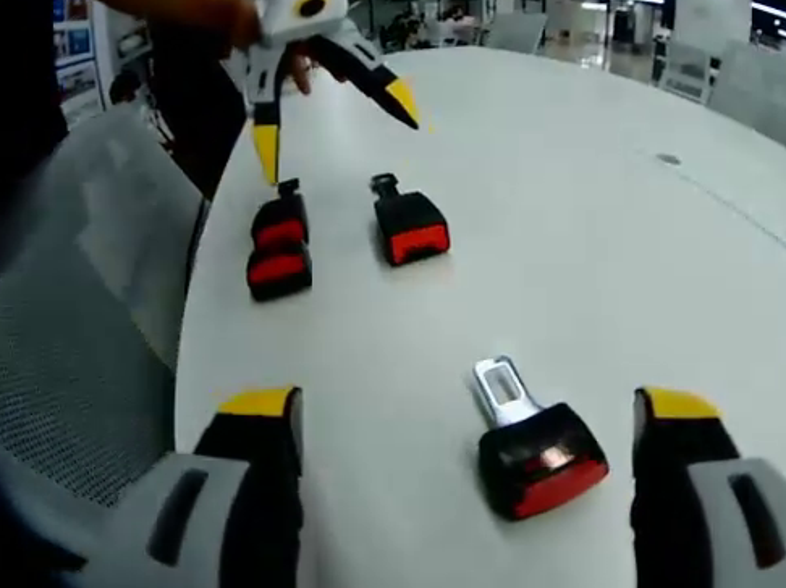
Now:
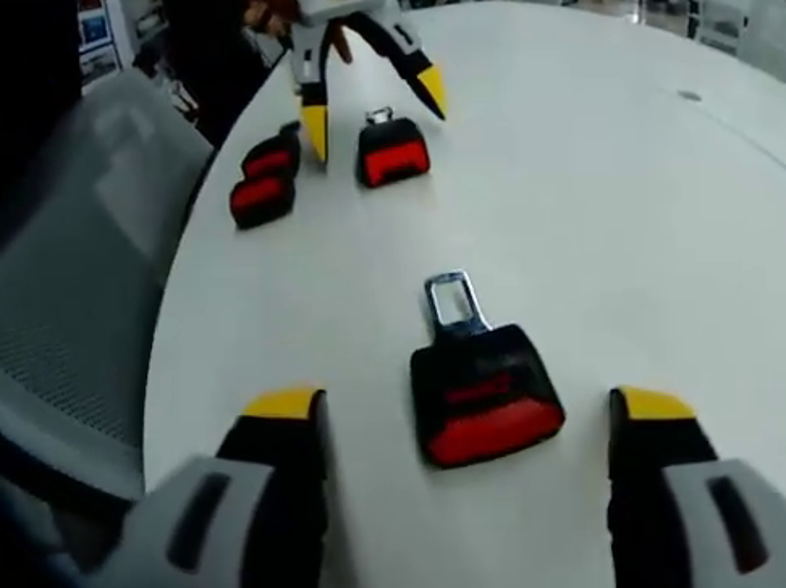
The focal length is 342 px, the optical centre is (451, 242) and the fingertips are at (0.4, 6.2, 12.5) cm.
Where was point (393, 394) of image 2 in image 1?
[458, 467]
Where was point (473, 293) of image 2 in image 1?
[518, 374]
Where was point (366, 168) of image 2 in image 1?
[391, 248]
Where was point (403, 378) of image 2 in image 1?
[469, 456]
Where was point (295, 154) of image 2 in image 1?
[303, 221]
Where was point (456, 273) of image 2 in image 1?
[502, 358]
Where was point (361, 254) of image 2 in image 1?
[397, 335]
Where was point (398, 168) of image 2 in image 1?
[421, 248]
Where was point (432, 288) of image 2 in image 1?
[481, 373]
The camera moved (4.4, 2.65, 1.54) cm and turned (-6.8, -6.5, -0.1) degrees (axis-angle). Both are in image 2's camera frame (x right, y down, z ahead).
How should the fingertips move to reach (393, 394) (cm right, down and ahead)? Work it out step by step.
Same point in image 1: (458, 467)
Lens distortion: large, but it mostly cancels out here
Without the rotation = (458, 467) rotated by (6.8, 6.5, 0.1) degrees = (495, 414)
Shift in x = 495 - 393 = 102 px
Pixels from centre = 495 - 451 = 44 px
Depth = (focal length × move right - pixels from centre × move ahead) / shift = (342 × 4.4 - 44 × 1.54) / 102 = (1504.8 - 67.76) / 102 = 1437.04 / 102 = 14.1 cm
Right of the camera ≈ -2.6 cm
Down from the camera ≈ 6.8 cm
From the fingertips = (right, down, depth) - fingertips = (-2.6, 6.8, 14.1) - (0.4, 6.2, 12.5) = (-3.0, 0.6, 1.6) cm
If I closed now, would that point be between the fingertips? maybe
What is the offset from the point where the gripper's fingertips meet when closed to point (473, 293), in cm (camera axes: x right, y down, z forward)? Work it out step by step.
Same point in image 1: (518, 374)
Lens distortion: small
Without the rotation = (518, 374) rotated by (6.8, 6.5, 0.1) degrees = (556, 332)
Shift in x = 556 - 473 = 83 px
Pixels from centre = 556 - 451 = 105 px
Depth = (focal length × move right - pixels from centre × move ahead) / shift = (342 × 4.4 - 105 × 1.54) / 83 = (1504.8 - 161.7) / 83 = 1343.1 / 83 = 16.2 cm
Right of the camera = (x - centre x) × depth / focal length = (473 - 451) × 16.2 / 342 = 1.0 cm
Down from the camera = (y - centre y) × depth / focal length = (293 - 242) × 16.2 / 342 = 2.4 cm
From the fingertips = (right, down, depth) - fingertips = (1.0, 2.4, 16.2) - (0.4, 6.2, 12.5) = (0.6, -3.8, 3.7) cm
If I closed now, would that point be between the fingertips? no
